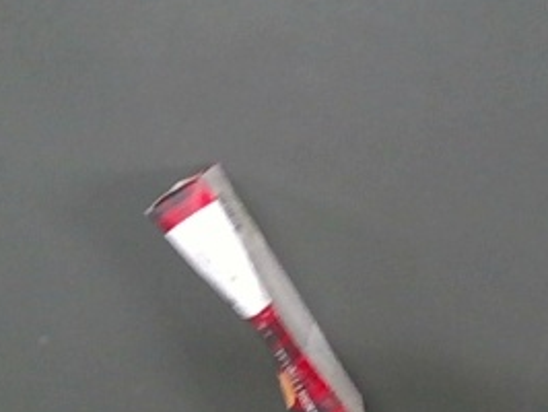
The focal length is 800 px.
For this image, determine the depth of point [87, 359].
I'd estimate 63.2 centimeters.
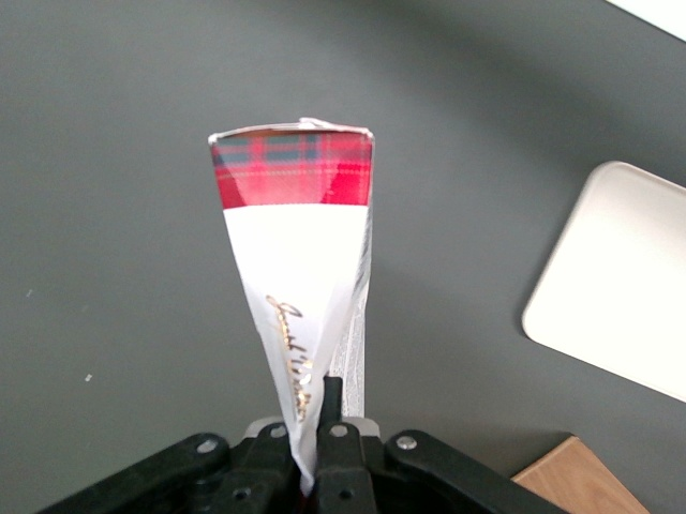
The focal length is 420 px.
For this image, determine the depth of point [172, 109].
I'd estimate 55.4 centimeters.
